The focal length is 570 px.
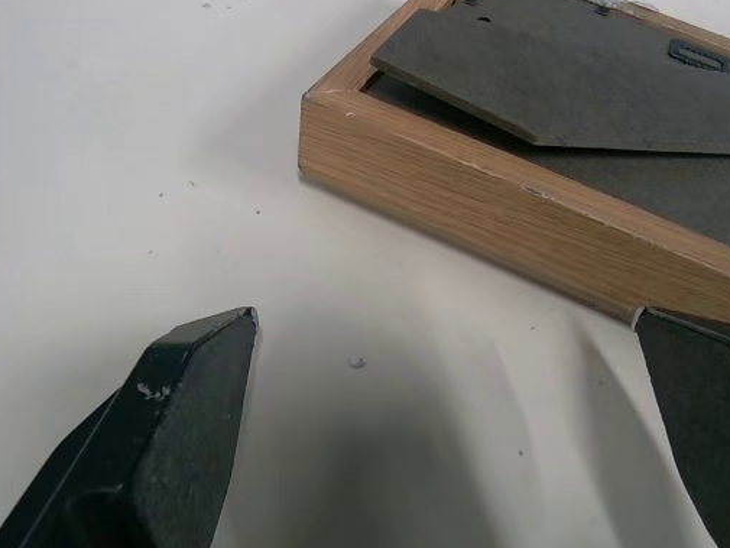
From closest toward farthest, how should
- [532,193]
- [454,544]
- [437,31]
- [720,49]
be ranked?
[454,544] → [532,193] → [437,31] → [720,49]

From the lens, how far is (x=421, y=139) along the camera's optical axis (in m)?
0.119

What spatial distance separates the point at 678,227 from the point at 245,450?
94mm

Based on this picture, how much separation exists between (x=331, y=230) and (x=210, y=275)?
2.9 centimetres

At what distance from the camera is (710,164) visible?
129 millimetres

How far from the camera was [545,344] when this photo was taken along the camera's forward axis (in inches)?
4.77

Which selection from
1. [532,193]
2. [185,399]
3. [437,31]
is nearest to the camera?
[185,399]

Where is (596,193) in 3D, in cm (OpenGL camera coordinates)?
(4.8, 1.7, -11.5)

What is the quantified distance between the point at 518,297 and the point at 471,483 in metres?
0.046

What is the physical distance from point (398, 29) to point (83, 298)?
0.092 m

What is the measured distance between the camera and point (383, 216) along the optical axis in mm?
139

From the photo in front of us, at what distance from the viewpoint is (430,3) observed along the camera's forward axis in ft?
0.543

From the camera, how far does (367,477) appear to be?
98mm

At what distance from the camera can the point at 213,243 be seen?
0.415 ft

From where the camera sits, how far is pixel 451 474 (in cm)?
10.0

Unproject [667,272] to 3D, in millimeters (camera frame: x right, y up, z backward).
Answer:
(60, 0, -110)

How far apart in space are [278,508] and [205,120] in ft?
0.331

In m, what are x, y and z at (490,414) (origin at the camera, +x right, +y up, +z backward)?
(0.024, -0.027, -0.109)

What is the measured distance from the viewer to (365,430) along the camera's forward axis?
0.340ft

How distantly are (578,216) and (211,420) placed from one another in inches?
3.07

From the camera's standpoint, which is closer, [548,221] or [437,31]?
[548,221]

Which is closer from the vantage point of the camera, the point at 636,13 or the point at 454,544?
the point at 454,544

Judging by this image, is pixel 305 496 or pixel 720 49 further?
pixel 720 49
